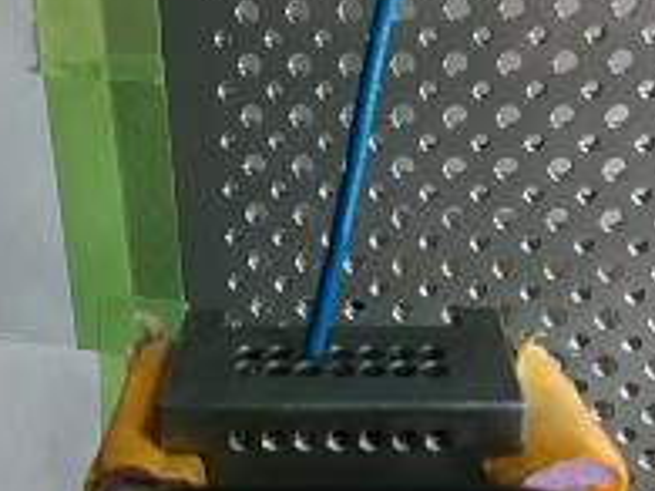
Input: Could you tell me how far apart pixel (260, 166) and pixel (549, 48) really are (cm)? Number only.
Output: 12.0
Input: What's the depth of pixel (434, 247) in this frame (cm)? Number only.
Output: 40.3
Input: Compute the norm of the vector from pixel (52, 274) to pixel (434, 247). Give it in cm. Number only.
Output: 16.5
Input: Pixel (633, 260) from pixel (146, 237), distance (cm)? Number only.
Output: 19.6
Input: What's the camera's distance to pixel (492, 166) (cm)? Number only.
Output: 38.9
